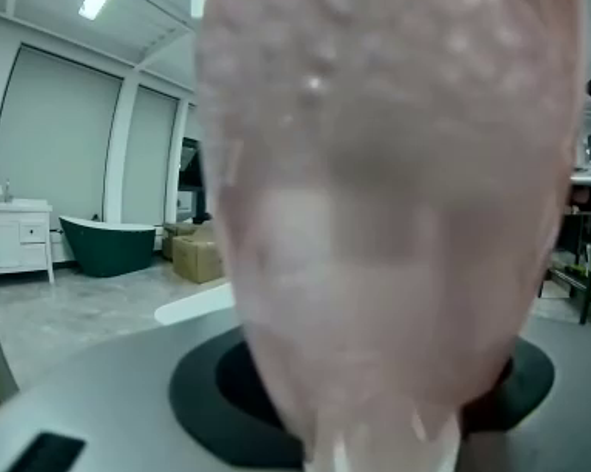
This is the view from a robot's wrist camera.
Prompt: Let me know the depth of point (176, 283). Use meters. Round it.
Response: about 2.82 meters

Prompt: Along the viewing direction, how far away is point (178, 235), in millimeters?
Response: about 3274 millimeters

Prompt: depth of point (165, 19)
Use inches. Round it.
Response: about 71 inches

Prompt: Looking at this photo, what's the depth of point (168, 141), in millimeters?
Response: about 3595 millimeters

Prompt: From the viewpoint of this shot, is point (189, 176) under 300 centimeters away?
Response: no

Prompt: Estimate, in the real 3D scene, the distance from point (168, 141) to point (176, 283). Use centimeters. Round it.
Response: about 230 centimeters

